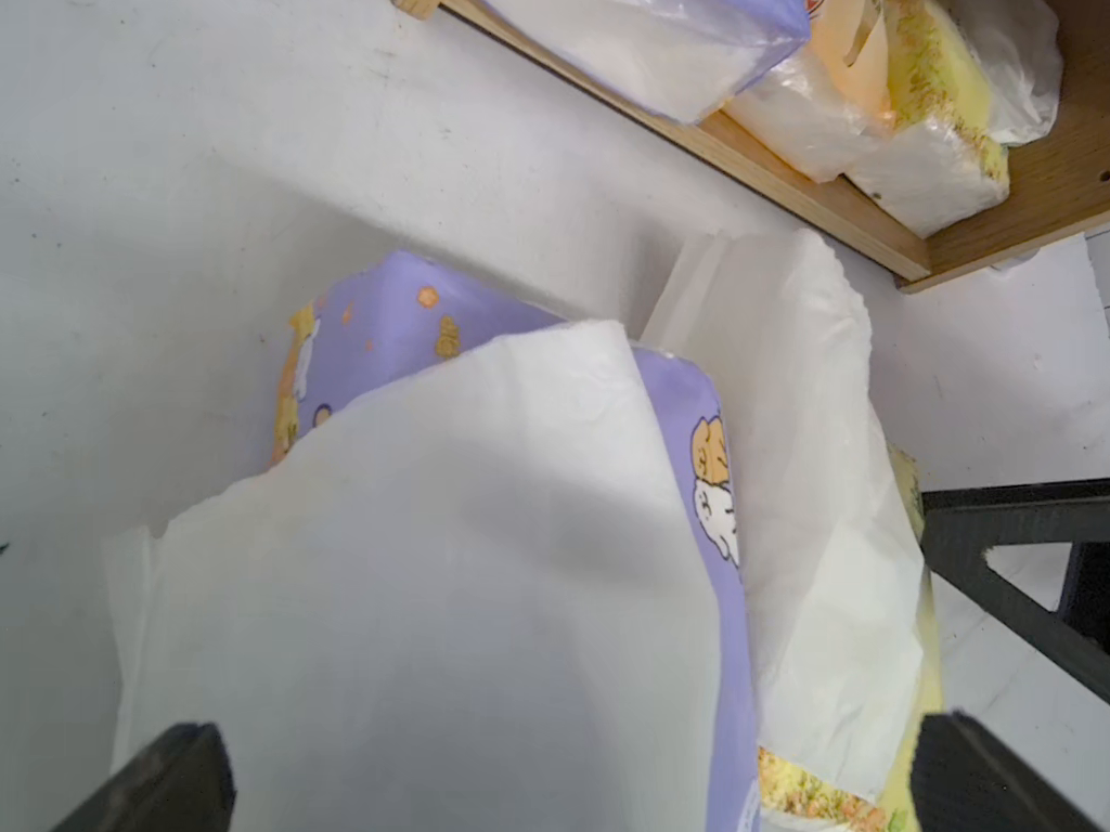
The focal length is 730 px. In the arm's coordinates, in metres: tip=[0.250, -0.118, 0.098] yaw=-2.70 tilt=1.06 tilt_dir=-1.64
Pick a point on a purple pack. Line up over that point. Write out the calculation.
Purple pack: at (402, 315)
Where the gripper would land: (286, 714)
Gap right in the picture ≈ -0.010 m (as if seen from straight overhead; perspective puts the point's pixel right of the landing spot)
Gap up in the picture ≈ 0.063 m
Picture right, in the arm's axes = (cos(yaw), sin(yaw)) = (cos(-2.70), sin(-2.70)) = (-0.904, -0.427)
Picture up, in the arm's axes = (-sin(yaw), cos(yaw)) = (0.427, -0.904)
Move = gap right * picture right + gap up * picture up = -0.010 * (-0.904, -0.427) + 0.063 * (0.427, -0.904) = (0.036, -0.053) m
Target = tip + move = (0.250, -0.118) + (0.036, -0.053) = (0.286, -0.171) m
Length of the move = sqrt(0.036^2 + (-0.053)^2) = 0.064 m
Lined up to begin with (within 0.02 m)? 0.064 >= 0.02, so no
